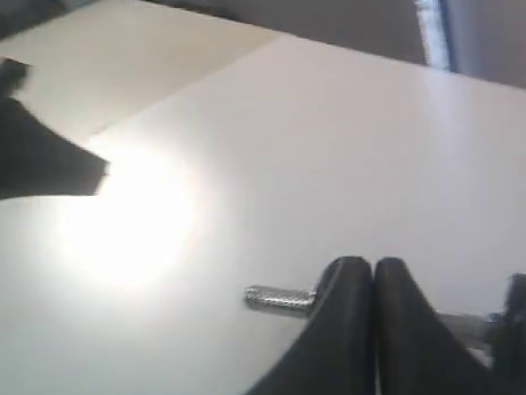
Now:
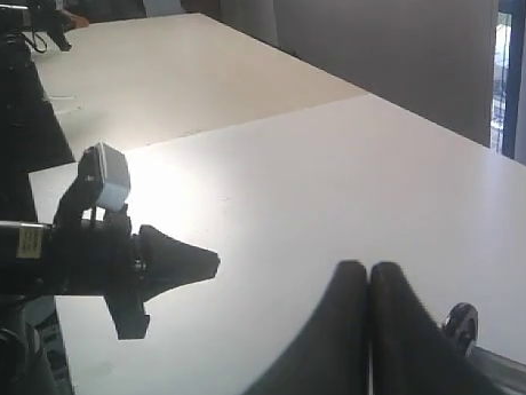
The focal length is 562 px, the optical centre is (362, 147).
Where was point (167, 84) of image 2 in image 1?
[78, 81]
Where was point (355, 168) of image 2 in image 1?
[265, 123]
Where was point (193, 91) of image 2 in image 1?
[105, 82]
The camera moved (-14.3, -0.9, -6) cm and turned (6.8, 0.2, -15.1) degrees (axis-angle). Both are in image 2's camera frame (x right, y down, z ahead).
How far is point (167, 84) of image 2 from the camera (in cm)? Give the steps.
In image 1: (78, 81)
Lens distortion: small
With the camera's turn undone = (78, 81) rotated by (-6.8, -0.2, 15.1) degrees = (98, 76)
Shift in x = 98 − 167 = -69 px
Pixels from centre = 98 − 362 = -264 px
Depth = (focal length × move right − pixels from centre × move ahead) ÷ shift = (562 × (-14.3) − (-264) × (-6)) ÷ (-69) = (-8036.6 − 1584) ÷ (-69) = -9620.6 ÷ (-69) = 139.4 cm
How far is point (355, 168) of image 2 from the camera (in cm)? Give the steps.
In image 1: (265, 123)
Lens distortion: small
With the camera's turn undone = (265, 123) rotated by (-6.8, -0.2, 15.1) degrees = (264, 164)
Shift in x = 264 − 355 = -91 px
Pixels from centre = 264 − 362 = -98 px
Depth = (focal length × move right − pixels from centre × move ahead) ÷ shift = (562 × (-14.3) − (-98) × (-6)) ÷ (-91) = (-8036.6 − 588) ÷ (-91) = -8624.6 ÷ (-91) = 94.8 cm
